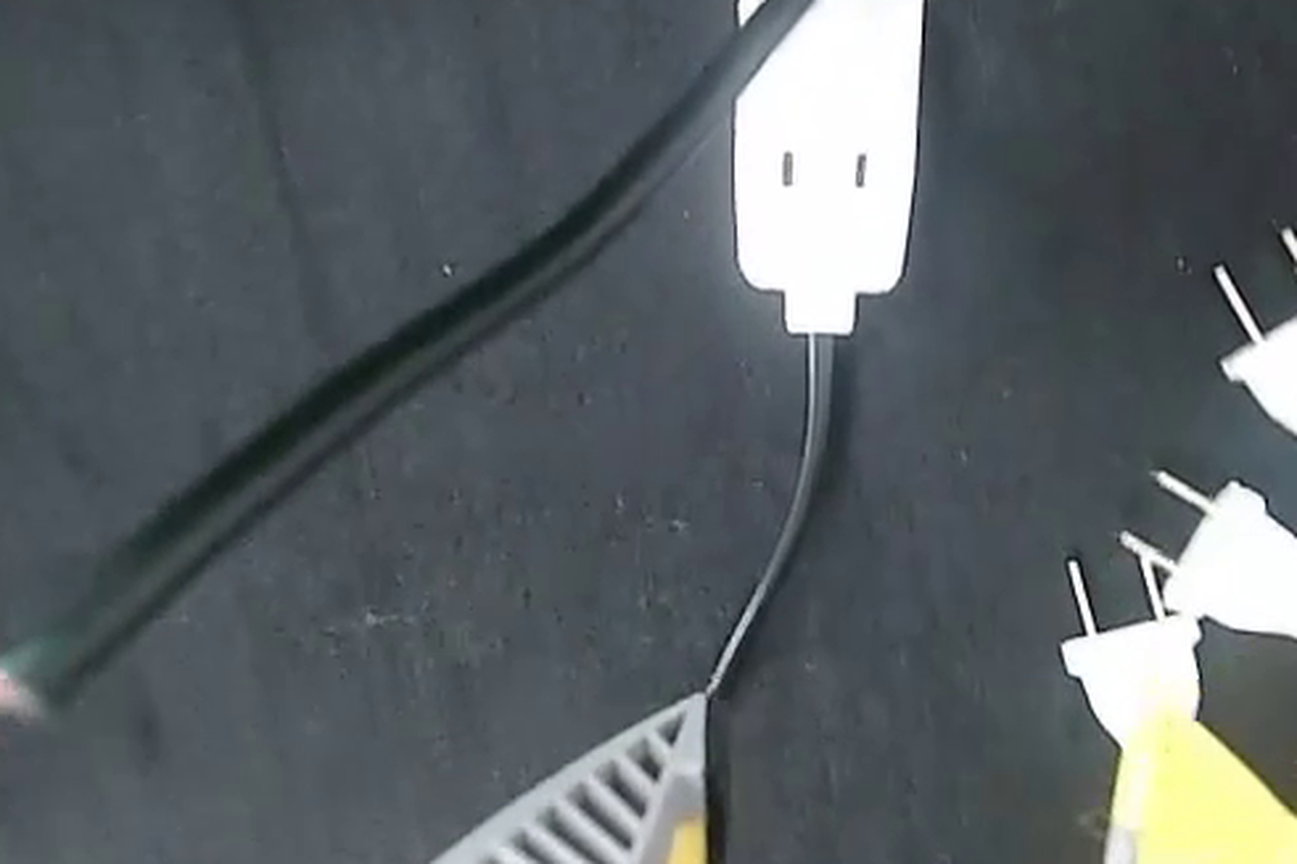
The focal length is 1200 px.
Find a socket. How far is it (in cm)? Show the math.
Position in the image: (825, 146)
Opposite edges: (735, 133), (917, 142)
Apparent span = sqrt((917 - 735)^2 + (142 - 133)^2) = 182 px
True span ≈ 2.9 cm
Distance = focal length * true span / apparent span = 1200 * 2.9 / 182 = 19.1 cm
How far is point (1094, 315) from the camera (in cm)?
20.9
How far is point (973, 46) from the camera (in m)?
0.201
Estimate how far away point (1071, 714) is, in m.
0.225
